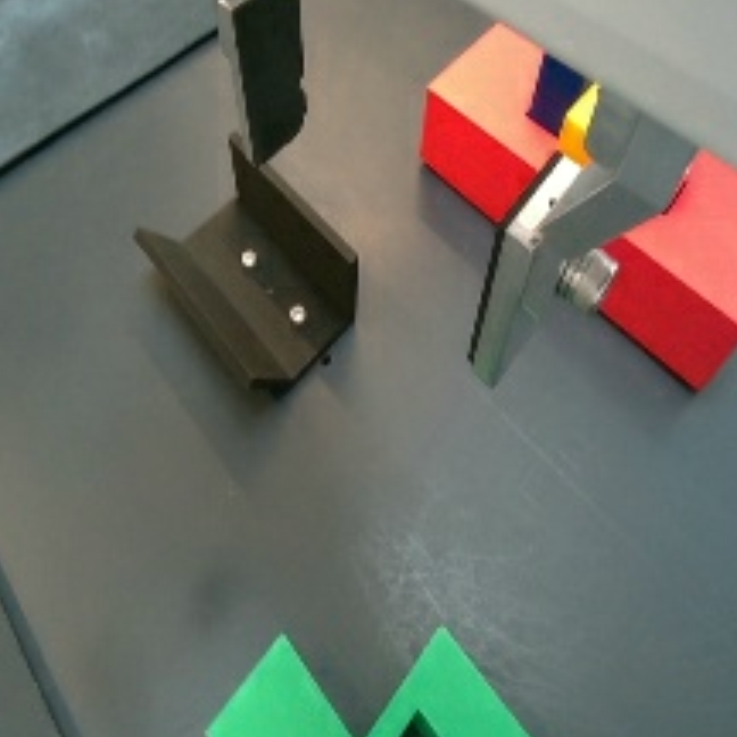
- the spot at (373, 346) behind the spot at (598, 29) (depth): 0.29 meters
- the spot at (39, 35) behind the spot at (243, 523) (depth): 0.10 meters
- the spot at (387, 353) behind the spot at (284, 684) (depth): 0.11 meters
